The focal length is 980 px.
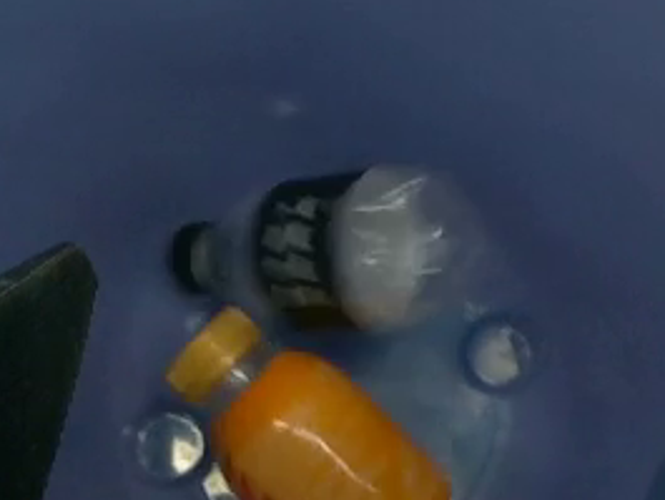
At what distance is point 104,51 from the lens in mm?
279

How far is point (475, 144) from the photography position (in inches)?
14.05

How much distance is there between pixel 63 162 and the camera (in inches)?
11.43

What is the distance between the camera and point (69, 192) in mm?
299

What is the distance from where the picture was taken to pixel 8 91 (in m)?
0.256

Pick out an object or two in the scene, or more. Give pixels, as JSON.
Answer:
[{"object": "dark-labelled bottle", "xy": [340, 244]}, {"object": "orange bottle", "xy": [327, 466]}]

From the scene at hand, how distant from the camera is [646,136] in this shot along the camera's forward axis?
29.4cm

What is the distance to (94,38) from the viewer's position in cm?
27.2

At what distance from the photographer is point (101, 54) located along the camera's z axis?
0.278 m
